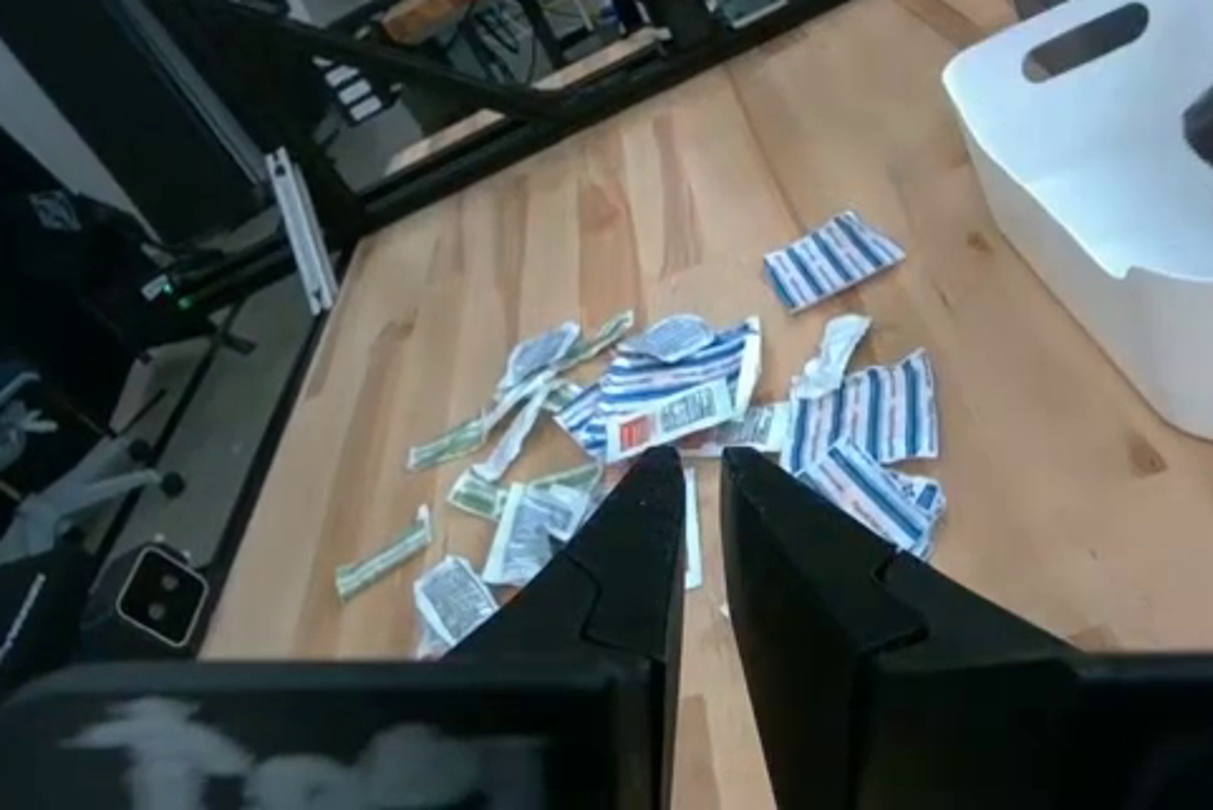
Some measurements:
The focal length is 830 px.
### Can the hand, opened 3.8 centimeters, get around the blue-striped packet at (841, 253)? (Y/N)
N.

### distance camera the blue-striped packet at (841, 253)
About 43.5 centimeters.

